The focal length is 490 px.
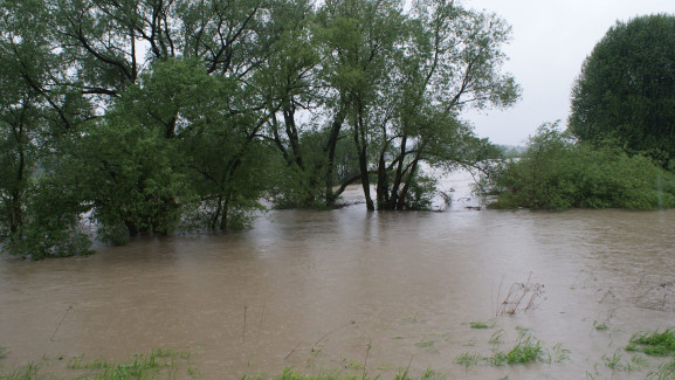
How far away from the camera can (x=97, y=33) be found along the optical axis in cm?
1891

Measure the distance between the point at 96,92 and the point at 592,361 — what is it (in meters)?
19.5

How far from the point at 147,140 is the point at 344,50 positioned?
36.0 feet

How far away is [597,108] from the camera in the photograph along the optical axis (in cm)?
3351

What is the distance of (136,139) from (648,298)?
12.9 metres

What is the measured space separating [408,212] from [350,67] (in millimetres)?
8278

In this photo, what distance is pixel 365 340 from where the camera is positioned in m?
6.46

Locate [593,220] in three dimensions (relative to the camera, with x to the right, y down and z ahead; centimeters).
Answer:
(961, 114, 1853)

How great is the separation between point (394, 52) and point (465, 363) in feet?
62.6

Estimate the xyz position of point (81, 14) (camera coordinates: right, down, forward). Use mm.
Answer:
(-9607, -6579, 18047)

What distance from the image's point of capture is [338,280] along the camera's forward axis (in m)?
10.2

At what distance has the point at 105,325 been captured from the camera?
7.34 metres

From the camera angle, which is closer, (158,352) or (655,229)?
(158,352)

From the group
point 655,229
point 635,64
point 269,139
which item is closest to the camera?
point 655,229

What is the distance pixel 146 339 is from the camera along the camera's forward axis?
6.65m

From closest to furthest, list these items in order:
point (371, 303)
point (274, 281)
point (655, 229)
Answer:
point (371, 303), point (274, 281), point (655, 229)

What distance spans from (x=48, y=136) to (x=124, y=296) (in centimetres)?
1164

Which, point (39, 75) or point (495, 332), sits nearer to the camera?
point (495, 332)

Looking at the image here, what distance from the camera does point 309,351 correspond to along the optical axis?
6129mm

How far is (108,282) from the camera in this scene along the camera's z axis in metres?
10.5

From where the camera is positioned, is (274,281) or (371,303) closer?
(371,303)

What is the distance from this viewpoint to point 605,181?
21683 mm

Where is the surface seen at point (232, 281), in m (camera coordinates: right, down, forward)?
(-2.23, 1.93, 10.30)
